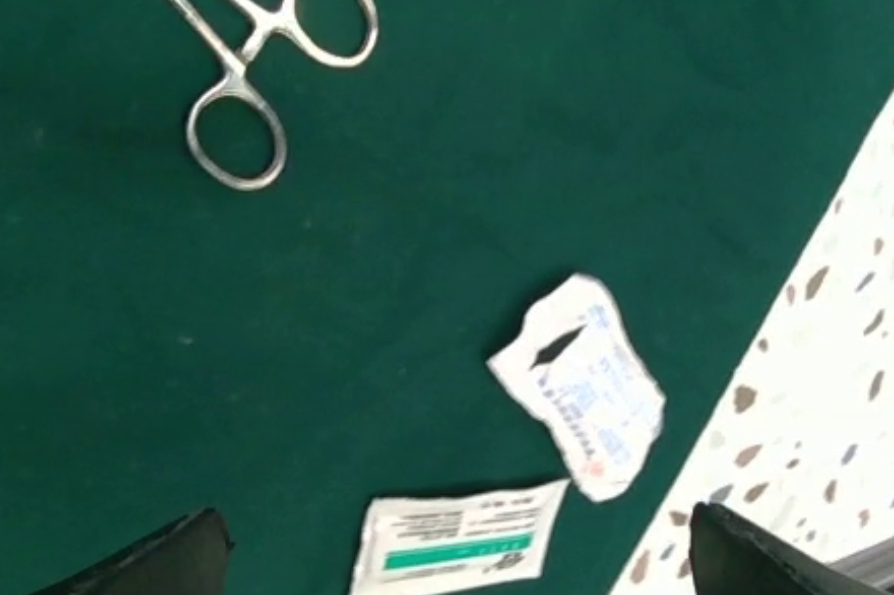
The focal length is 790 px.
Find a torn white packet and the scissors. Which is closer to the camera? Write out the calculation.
Torn white packet: pixel (573, 368), depth ≈ 30.0 cm
Scissors: pixel (324, 55), depth ≈ 21.6 cm
Depths: 21.6 < 30.0
Answer: scissors
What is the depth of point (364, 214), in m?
0.242
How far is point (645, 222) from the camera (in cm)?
31.1
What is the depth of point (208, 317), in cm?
22.6
